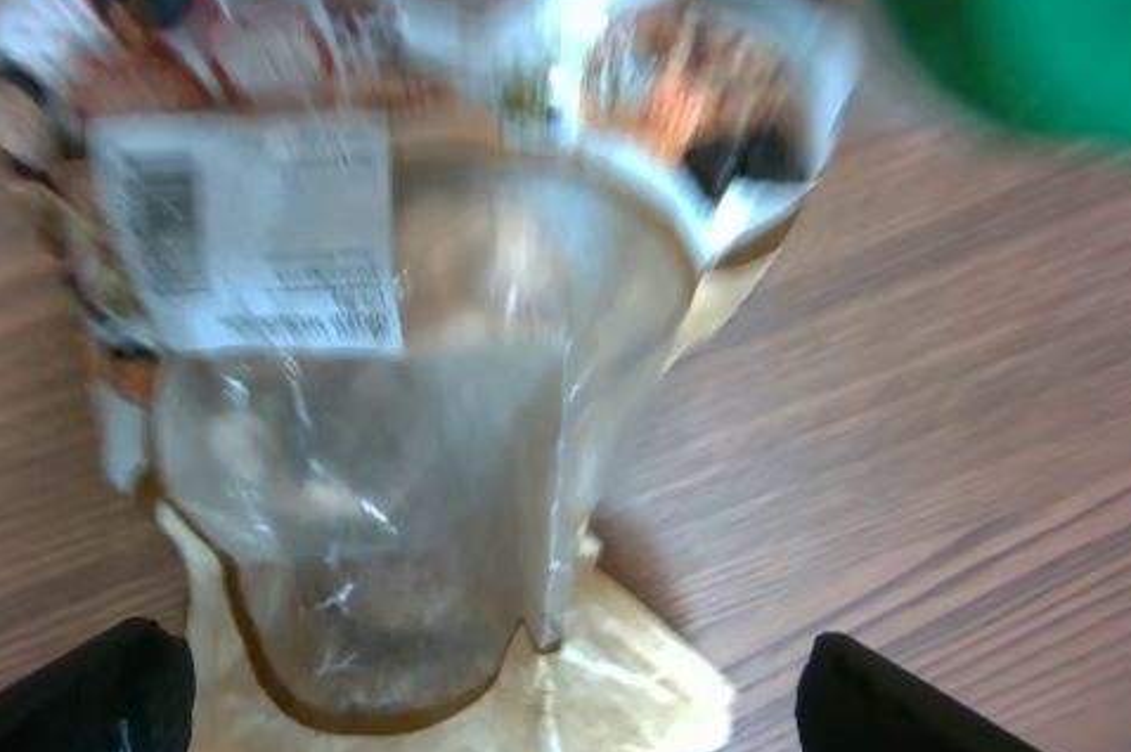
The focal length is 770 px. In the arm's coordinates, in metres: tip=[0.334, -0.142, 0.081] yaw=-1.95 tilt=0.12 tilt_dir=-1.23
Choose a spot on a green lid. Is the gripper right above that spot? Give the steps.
Green lid: at (1082, 50)
Going straight down, the gripper lands at: (456, 455)
Gap right in the picture ~ 0.064 m
Gap up in the picture ~ 0.072 m
Picture right, in the arm's axes = (cos(yaw), sin(yaw)) = (cos(-1.95), sin(-1.95)) = (-0.370, -0.929)
Picture up, in the arm's axes = (-sin(yaw), cos(yaw)) = (0.929, -0.370)
Move = gap right * picture right + gap up * picture up = 0.064 * (-0.370, -0.929) + 0.072 * (0.929, -0.370) = (0.043, -0.086) m
Goal = tip + move = (0.334, -0.142) + (0.043, -0.086) = (0.377, -0.228) m
Length of the move = sqrt(0.043**2 + (-0.086)**2) = 0.096 m
Lined up (within 0.02 m)? 0.096 >= 0.02, so no
